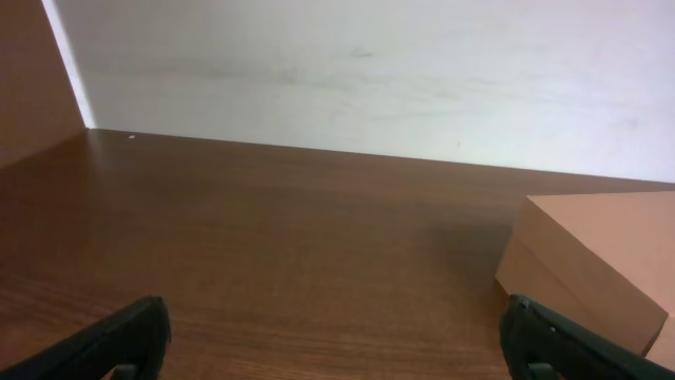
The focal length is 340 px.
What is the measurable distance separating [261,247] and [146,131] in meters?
0.45

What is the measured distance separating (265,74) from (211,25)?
0.369 feet

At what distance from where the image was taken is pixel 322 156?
605 mm

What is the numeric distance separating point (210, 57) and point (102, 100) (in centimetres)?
24.7

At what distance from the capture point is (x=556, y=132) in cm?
57.8

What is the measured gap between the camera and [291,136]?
2.103 ft

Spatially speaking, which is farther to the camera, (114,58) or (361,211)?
(114,58)

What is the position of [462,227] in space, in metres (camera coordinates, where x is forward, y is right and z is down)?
(0.440, 0.159, 0.047)

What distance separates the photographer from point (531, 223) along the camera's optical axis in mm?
309

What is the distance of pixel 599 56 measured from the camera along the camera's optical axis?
0.52 m

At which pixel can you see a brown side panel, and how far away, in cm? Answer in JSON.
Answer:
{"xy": [25, 73], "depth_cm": 55.0}

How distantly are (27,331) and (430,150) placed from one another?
1.888 ft

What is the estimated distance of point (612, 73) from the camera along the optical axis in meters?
0.52

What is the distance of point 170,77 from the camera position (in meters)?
0.61

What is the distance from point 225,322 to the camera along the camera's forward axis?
0.30m

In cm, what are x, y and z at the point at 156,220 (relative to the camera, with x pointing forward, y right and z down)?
(42.2, -22.6, 3.6)

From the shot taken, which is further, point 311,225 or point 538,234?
point 311,225
